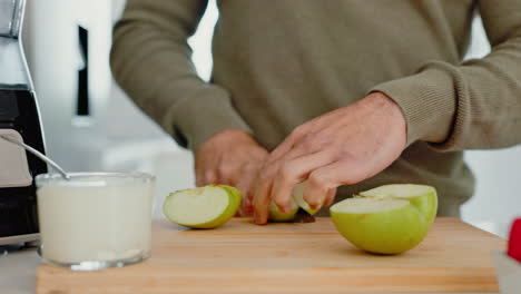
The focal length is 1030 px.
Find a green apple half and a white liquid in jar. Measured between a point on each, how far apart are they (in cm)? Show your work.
Green apple half: pixel (386, 217), depth: about 74.2 cm
White liquid in jar: pixel (95, 221), depth: about 69.3 cm
Gap across the image: about 20.3 cm
Depth gap = 74.2 - 69.3 = 4.9 cm
Straight-line distance = sqrt(gap across the image^2 + depth gap^2) = sqrt(20.3^2 + 4.9^2) = 20.9 cm
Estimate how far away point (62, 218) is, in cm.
69.6
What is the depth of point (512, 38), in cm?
99.9
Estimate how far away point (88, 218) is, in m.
0.69
